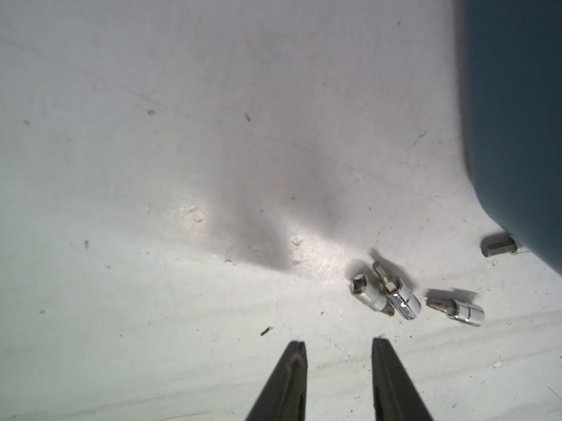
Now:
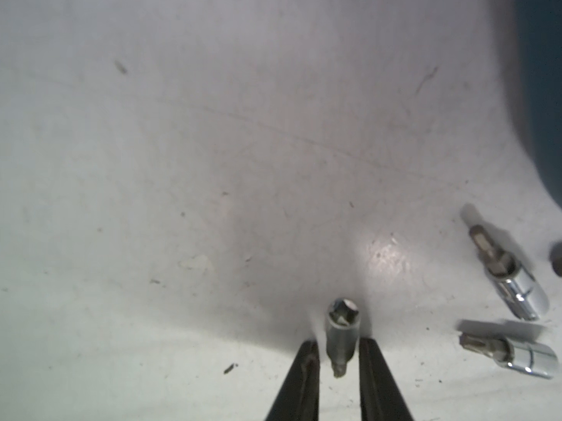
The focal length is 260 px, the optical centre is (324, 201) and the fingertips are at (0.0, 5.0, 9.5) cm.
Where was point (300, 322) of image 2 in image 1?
[323, 291]
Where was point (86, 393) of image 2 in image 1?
[144, 358]
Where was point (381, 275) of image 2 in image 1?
[381, 257]
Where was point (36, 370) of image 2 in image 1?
[108, 338]
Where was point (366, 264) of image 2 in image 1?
[373, 248]
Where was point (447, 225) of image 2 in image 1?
[424, 223]
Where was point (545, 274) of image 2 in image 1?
[477, 256]
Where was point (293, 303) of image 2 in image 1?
[322, 277]
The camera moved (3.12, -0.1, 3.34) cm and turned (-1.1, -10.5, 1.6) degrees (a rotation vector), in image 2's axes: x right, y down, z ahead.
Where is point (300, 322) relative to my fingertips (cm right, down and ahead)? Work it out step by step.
In image 1: (323, 291)
Lens distortion: small
With the camera's turn undone = (323, 291) rotated by (1.1, 10.5, -1.6) degrees = (373, 286)
Disparity in x = 373 - 300 = 73 px
Pixels from centre = 373 - 324 = 49 px
Depth = (focal length · move right - pixels from centre · move ahead) / disparity = (260 · 3.12 - 49 · 3.34) / 73 = (811.2 - 163.66) / 73 = 647.54 / 73 = 8.9 cm
Right of the camera ≈ -0.8 cm
Down from the camera ≈ 3.9 cm
Offset = (right, down, depth) - fingertips = (-0.8, 3.9, 8.9) - (0.0, 5.0, 9.5) = (-0.8, -1.1, -0.6) cm
If I closed now, would that point be between the fingertips? maybe
